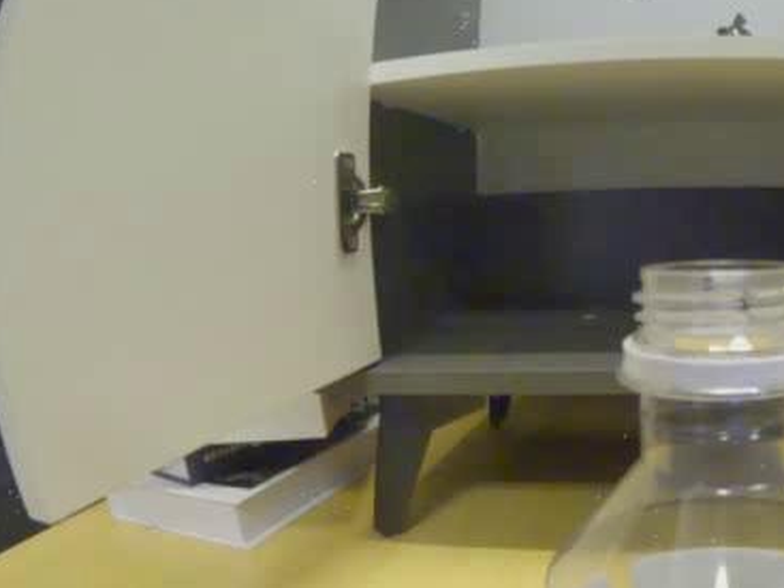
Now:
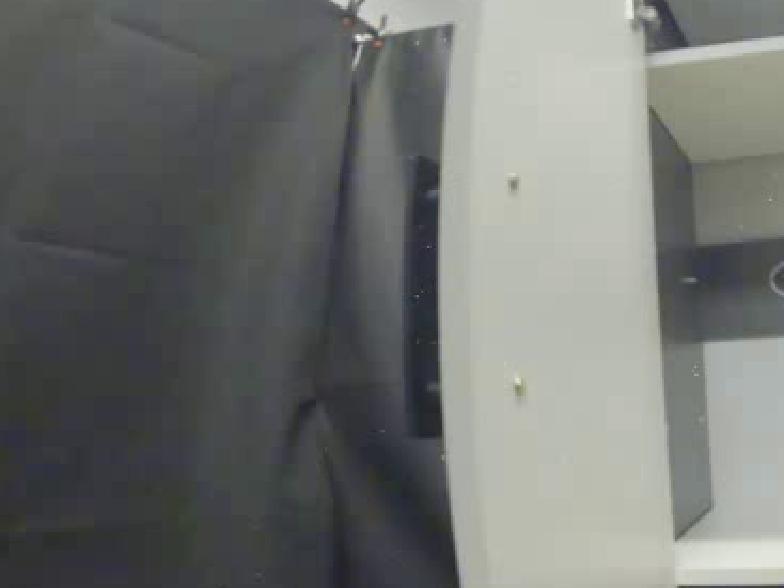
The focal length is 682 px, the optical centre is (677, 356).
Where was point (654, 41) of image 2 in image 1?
out of view
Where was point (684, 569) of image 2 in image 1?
[379, 81]
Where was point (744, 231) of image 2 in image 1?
out of view
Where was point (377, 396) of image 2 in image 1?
hidden
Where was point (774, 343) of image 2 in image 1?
out of view
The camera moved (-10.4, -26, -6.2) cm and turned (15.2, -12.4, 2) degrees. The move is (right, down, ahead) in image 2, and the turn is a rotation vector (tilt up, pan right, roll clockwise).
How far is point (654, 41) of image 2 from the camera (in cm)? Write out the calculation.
Match in image 1: out of view, so can't triangulate
Depth ≈ 58.3 cm
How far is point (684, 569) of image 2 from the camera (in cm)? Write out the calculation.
Match in image 1: (379, 81)
Lens distortion: too large to triangulate
Depth ≈ 49.9 cm
